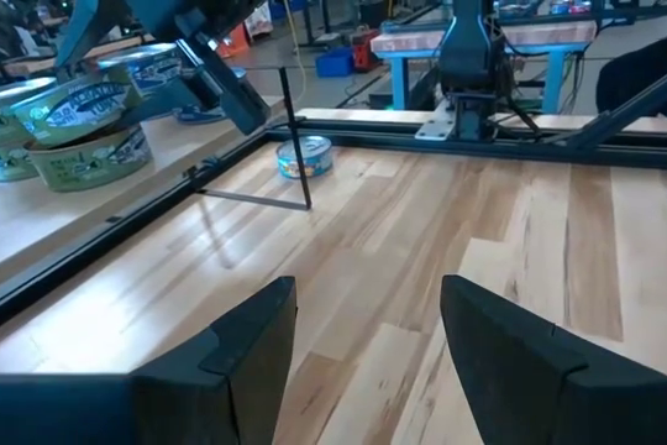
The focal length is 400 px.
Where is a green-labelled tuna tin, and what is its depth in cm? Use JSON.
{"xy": [83, 166], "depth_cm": 28.4}
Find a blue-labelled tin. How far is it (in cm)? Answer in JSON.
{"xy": [314, 144], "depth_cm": 62.6}
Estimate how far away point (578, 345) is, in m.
0.067
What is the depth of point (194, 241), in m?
0.496
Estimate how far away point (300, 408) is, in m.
0.286
